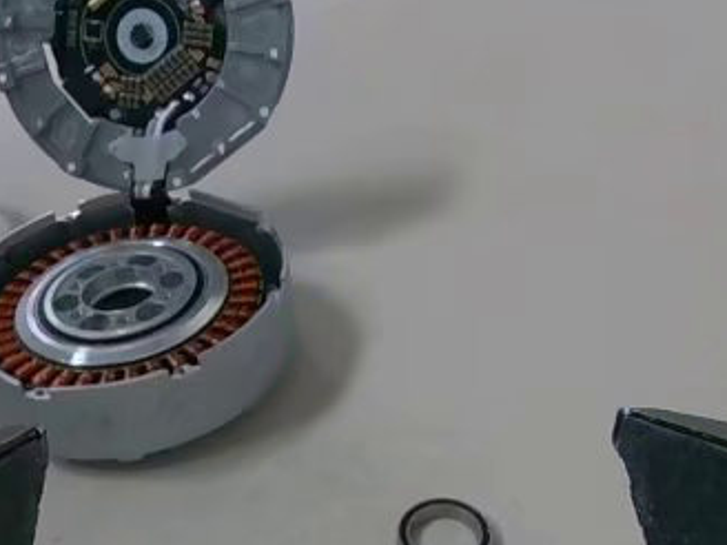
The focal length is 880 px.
Comparing the point at x=311, y=530 and the point at x=207, y=260, the more distant object is the point at x=207, y=260.
The depth of the point at x=76, y=311 is 9 inches.
Looking at the point at x=36, y=326 and the point at x=56, y=145, what sits nearer the lens is the point at x=36, y=326.
The point at x=78, y=333 sits 8 inches from the camera.
Along the camera's viewing axis, the point at x=690, y=457 is 4 inches out.
